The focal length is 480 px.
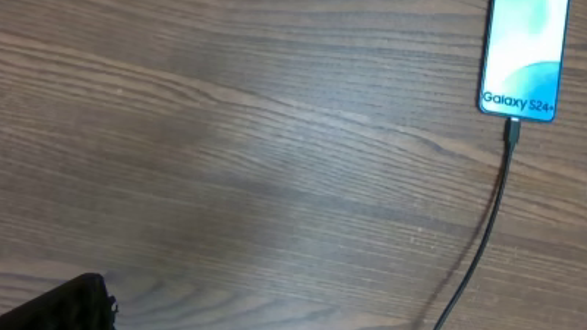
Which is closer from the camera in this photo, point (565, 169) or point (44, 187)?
point (44, 187)

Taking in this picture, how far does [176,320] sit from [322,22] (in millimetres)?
270

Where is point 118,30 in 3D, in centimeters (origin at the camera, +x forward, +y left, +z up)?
(38.3, 13.7, 10.7)

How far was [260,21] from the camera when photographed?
1.285 ft

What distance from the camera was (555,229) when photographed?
425 mm

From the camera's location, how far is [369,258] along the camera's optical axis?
0.410 metres

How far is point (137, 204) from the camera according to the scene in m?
0.391

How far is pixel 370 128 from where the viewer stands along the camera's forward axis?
0.404 metres

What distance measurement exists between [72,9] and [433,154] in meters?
0.316

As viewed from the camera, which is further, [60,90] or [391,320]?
[391,320]

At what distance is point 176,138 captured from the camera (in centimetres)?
39.1

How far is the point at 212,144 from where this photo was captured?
0.393 m

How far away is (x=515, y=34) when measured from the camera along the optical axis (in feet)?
1.322

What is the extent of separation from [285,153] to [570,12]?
0.978ft

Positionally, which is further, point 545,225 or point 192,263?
point 545,225

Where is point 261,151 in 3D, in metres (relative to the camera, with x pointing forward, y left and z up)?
(0.397, 0.025, 0.011)

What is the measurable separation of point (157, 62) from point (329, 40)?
0.140 meters

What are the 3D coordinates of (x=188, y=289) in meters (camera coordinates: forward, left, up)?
(0.398, 0.082, -0.099)

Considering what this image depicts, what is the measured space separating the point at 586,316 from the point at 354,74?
0.316 metres

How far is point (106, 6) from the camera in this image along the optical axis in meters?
0.381

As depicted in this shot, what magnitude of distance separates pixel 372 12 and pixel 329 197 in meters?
0.162
